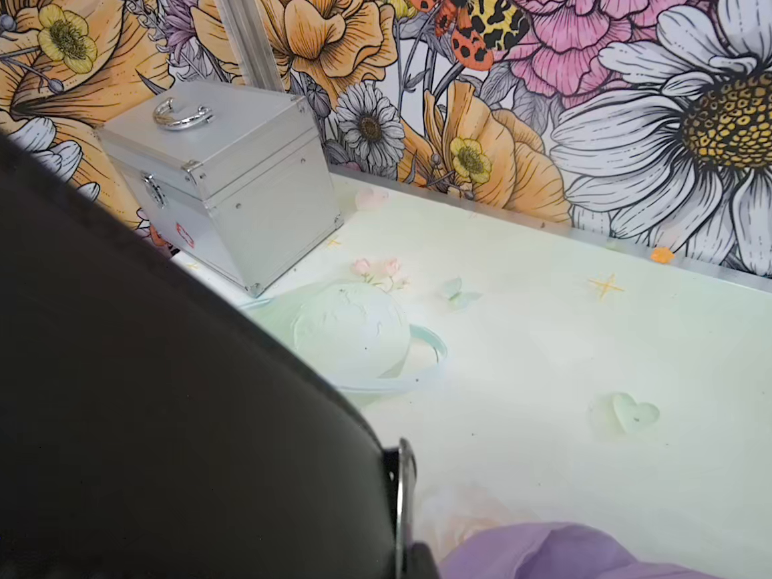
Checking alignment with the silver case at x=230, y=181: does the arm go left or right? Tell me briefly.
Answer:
Easy: left.
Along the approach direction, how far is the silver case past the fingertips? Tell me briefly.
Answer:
Roughly 39.8 centimetres.
